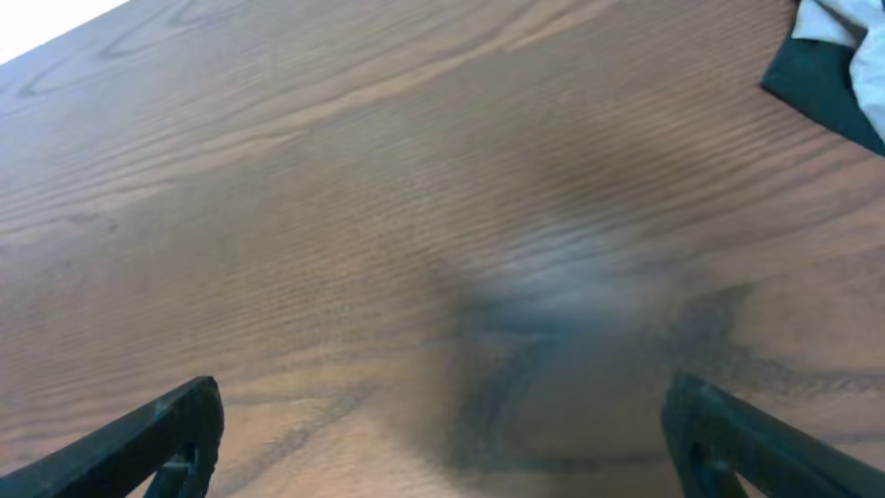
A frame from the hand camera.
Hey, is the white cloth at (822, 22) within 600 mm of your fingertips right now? yes
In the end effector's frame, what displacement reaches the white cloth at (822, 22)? right by 174 mm, then up by 80 mm, then forward by 157 mm
